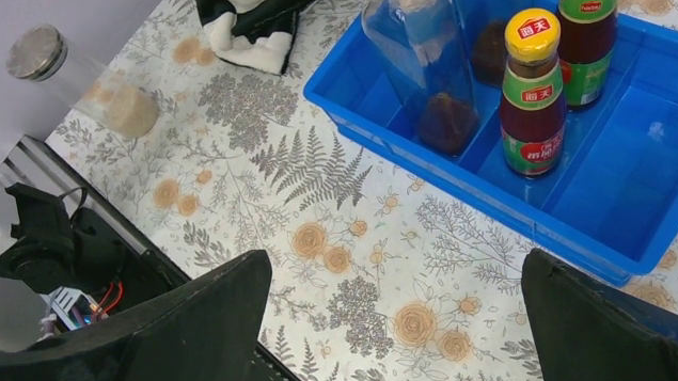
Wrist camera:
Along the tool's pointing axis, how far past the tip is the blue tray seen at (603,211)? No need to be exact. ~180 millimetres
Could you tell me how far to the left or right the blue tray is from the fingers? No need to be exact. 190 millimetres right
